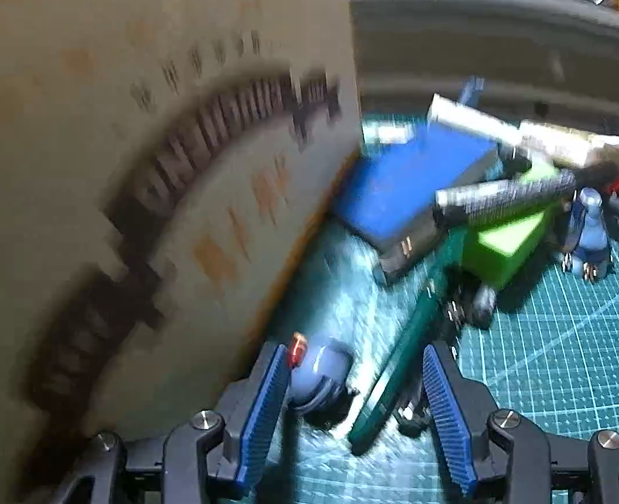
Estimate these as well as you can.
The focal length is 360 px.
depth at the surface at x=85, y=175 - 7 cm.
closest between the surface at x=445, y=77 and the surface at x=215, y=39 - The surface at x=215, y=39.
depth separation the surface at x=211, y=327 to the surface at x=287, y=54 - 2 cm.
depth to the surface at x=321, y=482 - 11 cm.
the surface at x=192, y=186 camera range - 10 cm.
